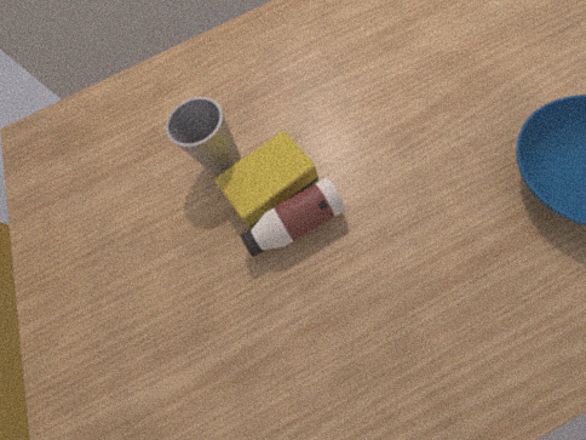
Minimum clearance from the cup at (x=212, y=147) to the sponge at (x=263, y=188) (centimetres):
1
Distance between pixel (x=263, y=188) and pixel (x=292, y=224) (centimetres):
6
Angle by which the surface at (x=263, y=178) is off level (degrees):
0
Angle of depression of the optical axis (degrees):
66
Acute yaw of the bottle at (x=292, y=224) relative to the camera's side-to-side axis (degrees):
28
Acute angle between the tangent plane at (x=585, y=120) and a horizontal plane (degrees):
43
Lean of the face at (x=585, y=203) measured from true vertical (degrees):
87
